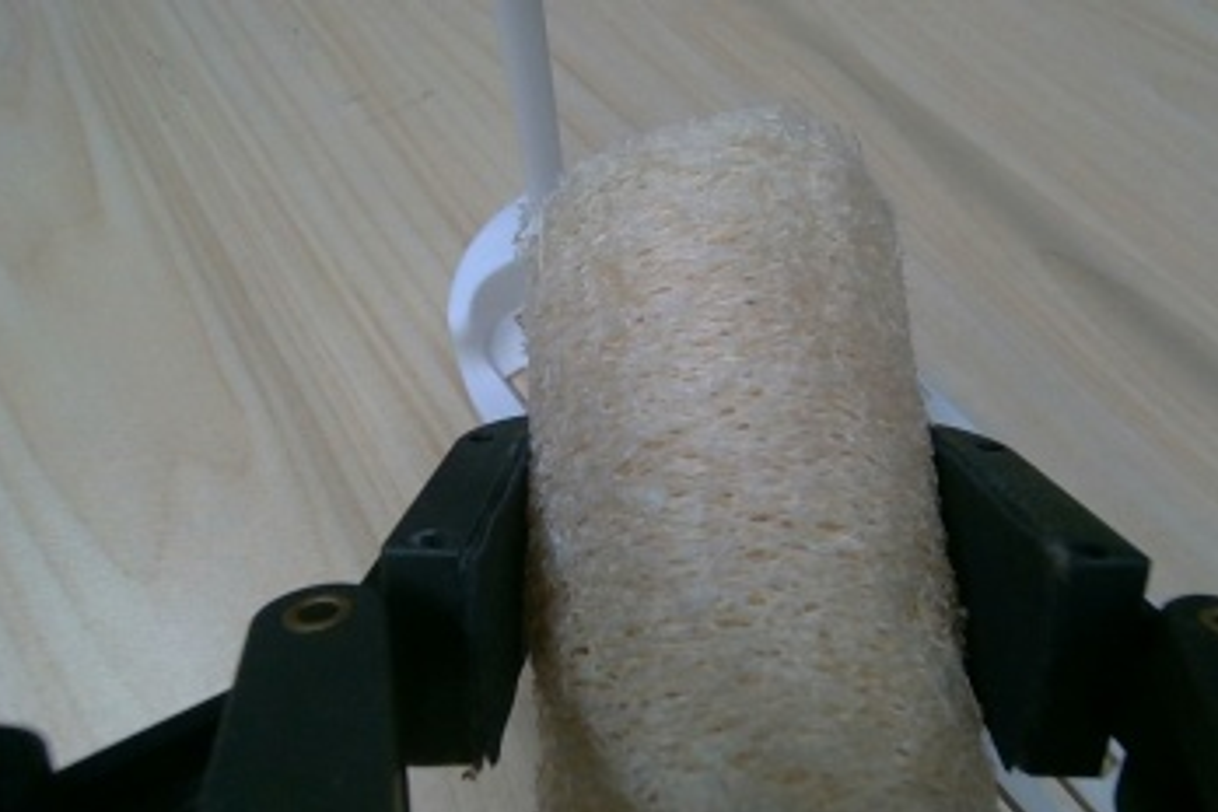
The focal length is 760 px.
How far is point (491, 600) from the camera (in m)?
0.073
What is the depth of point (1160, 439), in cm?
14.8
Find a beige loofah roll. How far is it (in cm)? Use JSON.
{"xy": [761, 708], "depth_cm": 6.4}
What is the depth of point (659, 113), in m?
0.187
